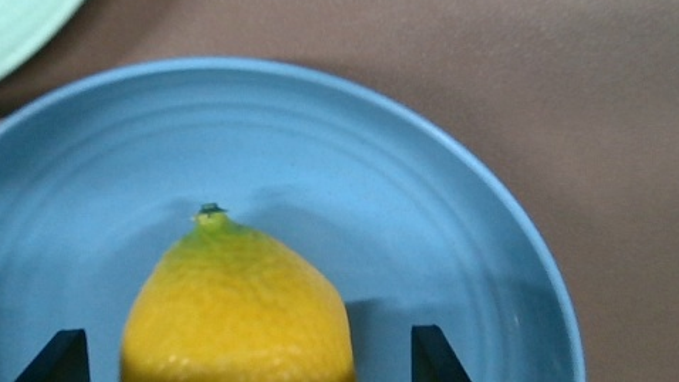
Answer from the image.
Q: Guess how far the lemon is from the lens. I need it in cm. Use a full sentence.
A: Relative to the camera, the lemon sits at a depth of 11.9 centimeters.
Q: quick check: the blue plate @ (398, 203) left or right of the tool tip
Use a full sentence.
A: With the gripper as reference, the blue plate sits to the right.
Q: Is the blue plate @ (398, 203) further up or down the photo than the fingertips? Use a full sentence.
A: In the photo, the blue plate @ (398, 203) appears further up.
